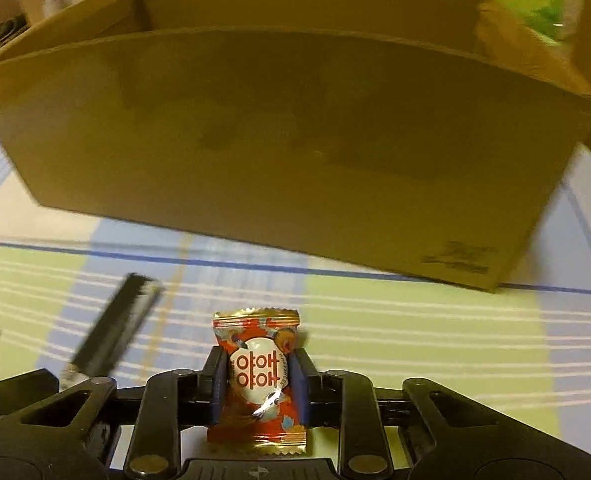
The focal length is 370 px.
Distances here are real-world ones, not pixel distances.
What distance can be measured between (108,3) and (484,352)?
396 mm

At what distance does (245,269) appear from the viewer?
0.212 metres

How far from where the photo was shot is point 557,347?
17.5 cm

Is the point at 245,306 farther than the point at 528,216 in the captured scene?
Yes

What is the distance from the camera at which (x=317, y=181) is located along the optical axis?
17.0 centimetres

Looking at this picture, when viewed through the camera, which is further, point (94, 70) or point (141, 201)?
point (141, 201)

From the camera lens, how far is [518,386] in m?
0.163

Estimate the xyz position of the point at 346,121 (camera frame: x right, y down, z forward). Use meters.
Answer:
(0.021, -0.047, 0.141)

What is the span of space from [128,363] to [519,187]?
20.7cm

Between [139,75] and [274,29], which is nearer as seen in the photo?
[274,29]

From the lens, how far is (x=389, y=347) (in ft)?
0.593

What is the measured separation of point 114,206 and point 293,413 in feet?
0.584

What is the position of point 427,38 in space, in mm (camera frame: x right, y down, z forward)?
(119, -178, 280)

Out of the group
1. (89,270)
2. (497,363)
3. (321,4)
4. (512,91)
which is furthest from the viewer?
(321,4)

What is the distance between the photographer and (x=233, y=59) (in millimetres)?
128

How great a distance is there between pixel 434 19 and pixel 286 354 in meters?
0.294

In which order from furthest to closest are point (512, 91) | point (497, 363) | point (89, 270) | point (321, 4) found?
1. point (321, 4)
2. point (89, 270)
3. point (497, 363)
4. point (512, 91)

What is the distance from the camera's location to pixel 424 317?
19.2cm

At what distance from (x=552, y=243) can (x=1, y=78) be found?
1.226 ft

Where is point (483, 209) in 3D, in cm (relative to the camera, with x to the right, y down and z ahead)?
(8.6, -1.5, 15.6)

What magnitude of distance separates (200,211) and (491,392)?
0.188 metres

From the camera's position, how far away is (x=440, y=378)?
169 mm

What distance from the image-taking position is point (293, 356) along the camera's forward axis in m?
0.129
